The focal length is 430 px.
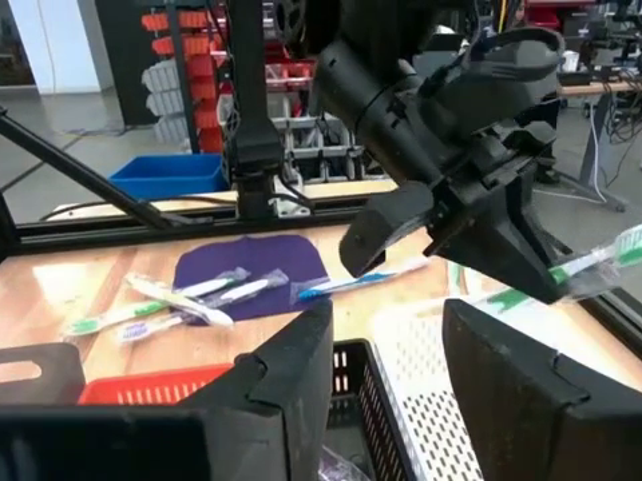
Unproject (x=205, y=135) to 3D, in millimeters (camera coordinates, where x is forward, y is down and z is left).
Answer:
(2667, -639, 700)

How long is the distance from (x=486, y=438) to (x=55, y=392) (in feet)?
1.171

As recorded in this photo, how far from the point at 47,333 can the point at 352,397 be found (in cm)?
34.5

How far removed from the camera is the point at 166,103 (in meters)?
2.537

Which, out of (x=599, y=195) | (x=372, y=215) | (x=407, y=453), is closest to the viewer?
(x=372, y=215)

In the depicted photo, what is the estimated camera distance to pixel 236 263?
59.0 centimetres

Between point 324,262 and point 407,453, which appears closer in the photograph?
point 407,453

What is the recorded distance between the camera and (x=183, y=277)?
1.859 feet

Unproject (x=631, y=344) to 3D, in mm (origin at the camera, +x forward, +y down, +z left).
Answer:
(407, 103, -308)

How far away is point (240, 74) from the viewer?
1.824 feet

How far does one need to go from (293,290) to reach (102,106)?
534.3 cm

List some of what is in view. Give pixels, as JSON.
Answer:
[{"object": "toothbrush", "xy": [617, 251]}]

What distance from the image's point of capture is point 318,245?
62.7cm

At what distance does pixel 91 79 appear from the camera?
4.895 m

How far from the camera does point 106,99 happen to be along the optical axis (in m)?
4.998

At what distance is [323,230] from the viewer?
670 millimetres

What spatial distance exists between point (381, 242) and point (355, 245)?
0.019 metres

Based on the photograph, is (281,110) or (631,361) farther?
(281,110)
